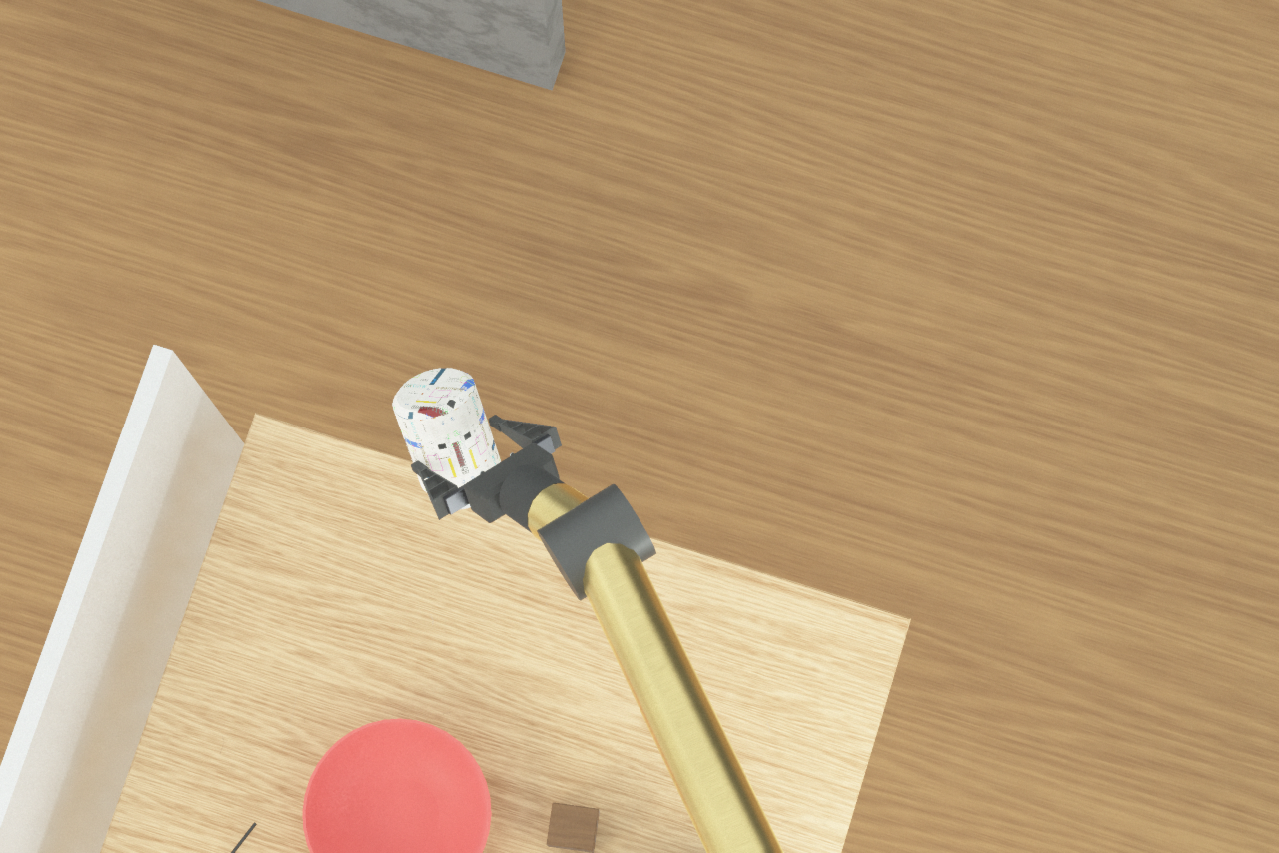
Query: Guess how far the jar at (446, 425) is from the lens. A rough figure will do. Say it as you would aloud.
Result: eight feet
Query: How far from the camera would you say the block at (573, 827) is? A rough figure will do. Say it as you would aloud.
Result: nine feet
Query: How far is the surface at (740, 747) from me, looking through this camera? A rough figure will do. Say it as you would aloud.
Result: nine feet
